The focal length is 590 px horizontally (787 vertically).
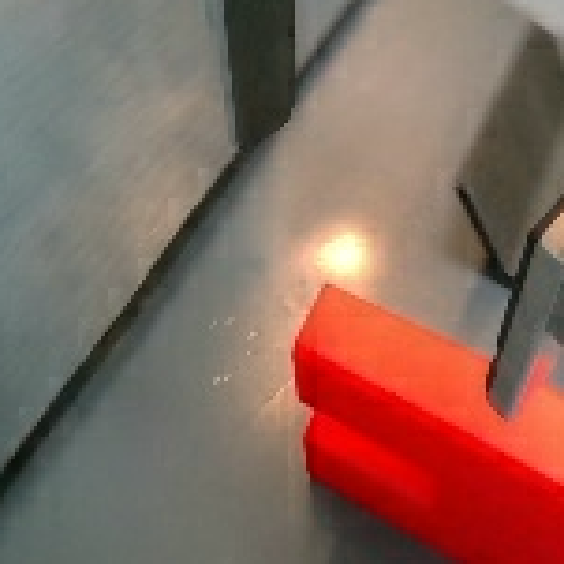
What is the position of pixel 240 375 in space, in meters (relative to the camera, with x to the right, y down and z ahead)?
(-0.018, 0.031, 0.259)

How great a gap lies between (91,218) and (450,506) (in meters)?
0.183

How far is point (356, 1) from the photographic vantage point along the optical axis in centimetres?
40.0

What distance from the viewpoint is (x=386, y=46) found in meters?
0.378

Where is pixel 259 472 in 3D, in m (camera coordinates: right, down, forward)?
(-0.009, 0.058, 0.233)

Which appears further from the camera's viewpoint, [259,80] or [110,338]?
[110,338]

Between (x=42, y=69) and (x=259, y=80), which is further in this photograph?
(x=42, y=69)

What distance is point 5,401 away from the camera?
24.2 centimetres

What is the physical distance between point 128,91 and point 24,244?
0.077 m

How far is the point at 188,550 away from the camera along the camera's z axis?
22.0 centimetres

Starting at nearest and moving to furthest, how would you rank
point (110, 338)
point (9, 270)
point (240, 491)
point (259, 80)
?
point (259, 80) < point (240, 491) < point (9, 270) < point (110, 338)

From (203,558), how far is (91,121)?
159 millimetres

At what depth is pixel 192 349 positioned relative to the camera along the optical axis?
270 millimetres

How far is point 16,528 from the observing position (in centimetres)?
23.4

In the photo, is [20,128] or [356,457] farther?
[20,128]

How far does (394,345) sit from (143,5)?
0.204 metres

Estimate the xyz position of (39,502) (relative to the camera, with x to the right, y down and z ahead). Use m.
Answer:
(-0.097, 0.067, 0.238)

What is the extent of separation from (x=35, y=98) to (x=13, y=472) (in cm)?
12.2

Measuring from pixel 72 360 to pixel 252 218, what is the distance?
0.339ft

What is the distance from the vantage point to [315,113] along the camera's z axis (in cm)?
35.0

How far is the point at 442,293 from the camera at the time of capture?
270mm

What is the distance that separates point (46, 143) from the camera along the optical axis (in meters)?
0.271

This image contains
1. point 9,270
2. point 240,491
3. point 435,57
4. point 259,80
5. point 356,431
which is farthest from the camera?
point 435,57
